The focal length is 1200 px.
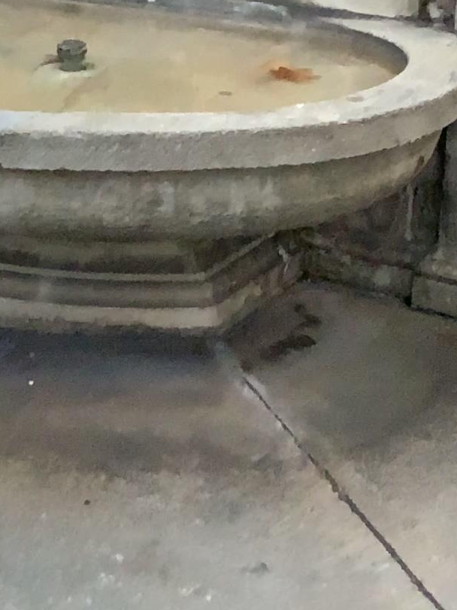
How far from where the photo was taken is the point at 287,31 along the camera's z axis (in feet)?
11.2

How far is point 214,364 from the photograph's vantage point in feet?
10.3

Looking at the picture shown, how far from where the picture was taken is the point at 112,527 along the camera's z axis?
251cm

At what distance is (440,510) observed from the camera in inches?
102

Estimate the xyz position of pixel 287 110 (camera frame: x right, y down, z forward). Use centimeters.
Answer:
(12, -41, 249)

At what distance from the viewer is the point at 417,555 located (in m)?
2.45

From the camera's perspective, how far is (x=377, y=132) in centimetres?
258

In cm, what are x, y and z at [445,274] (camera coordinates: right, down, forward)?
(60, -9, 336)

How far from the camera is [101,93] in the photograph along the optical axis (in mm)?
3052

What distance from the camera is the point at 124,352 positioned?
3.17 meters

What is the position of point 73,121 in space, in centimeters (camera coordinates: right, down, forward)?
(-32, -38, 245)

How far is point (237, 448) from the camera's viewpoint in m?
2.79
